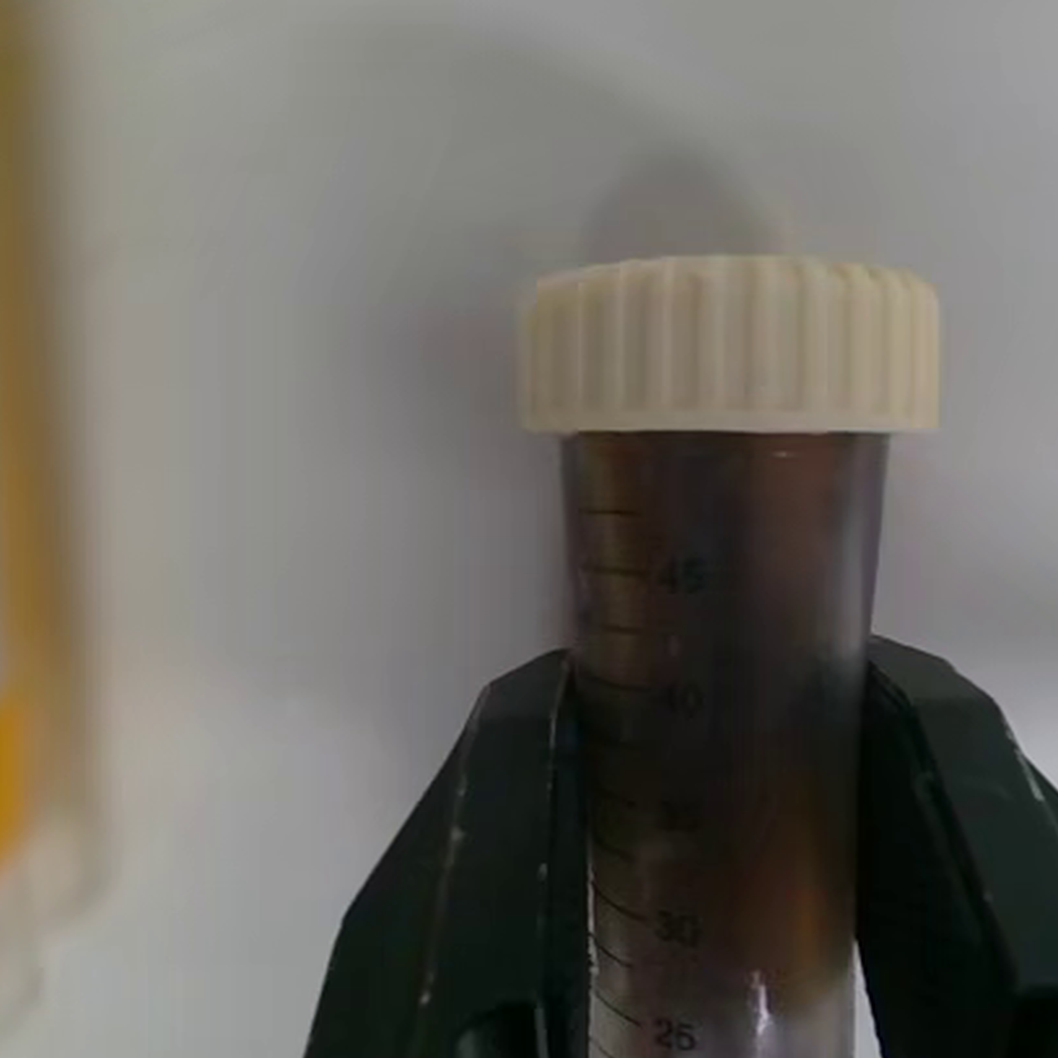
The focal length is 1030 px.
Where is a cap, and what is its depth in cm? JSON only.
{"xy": [766, 346], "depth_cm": 7.2}
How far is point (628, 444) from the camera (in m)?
0.077
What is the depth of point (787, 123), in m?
0.102
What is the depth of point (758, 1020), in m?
0.082
